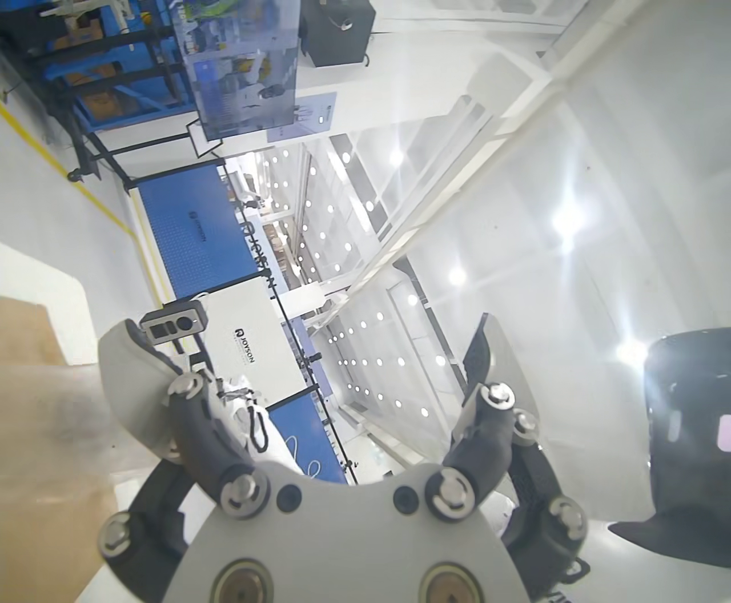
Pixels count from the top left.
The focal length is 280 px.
### Could you check which is nearer to the camera, the point at 469,180 or the point at 211,107?
point at 211,107

### So how far away from us is the ceiling lights @ 564,219 in this picture (feet)? Number only.
13.7

### Compute the norm of the vector from the ceiling lights @ 564,219 to the point at 153,303. Report lengths in feet. Number only.
18.7

